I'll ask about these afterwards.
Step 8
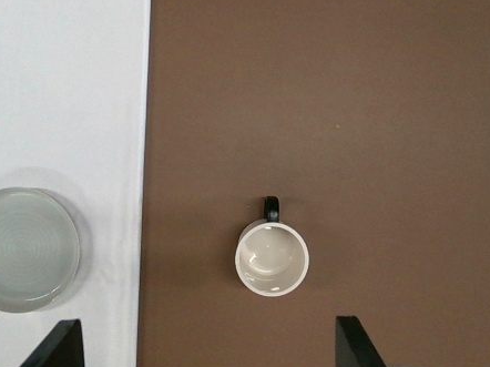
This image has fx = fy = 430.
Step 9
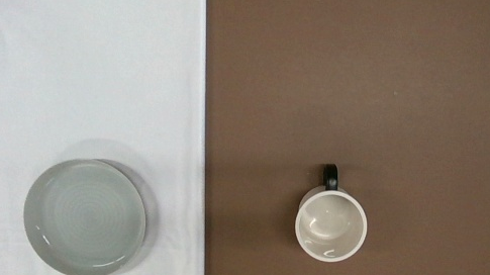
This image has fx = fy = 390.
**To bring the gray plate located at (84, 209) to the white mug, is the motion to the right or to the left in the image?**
Right.

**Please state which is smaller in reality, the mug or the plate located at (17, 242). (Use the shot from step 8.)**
The mug.

